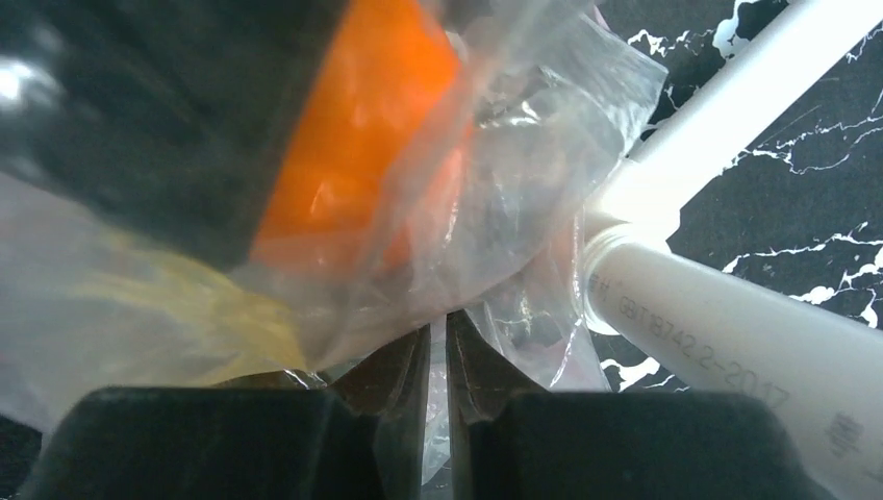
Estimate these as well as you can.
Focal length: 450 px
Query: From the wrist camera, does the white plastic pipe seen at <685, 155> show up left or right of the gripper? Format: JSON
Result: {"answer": "right"}
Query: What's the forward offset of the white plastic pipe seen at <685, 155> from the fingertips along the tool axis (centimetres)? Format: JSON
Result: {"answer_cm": 4.1}
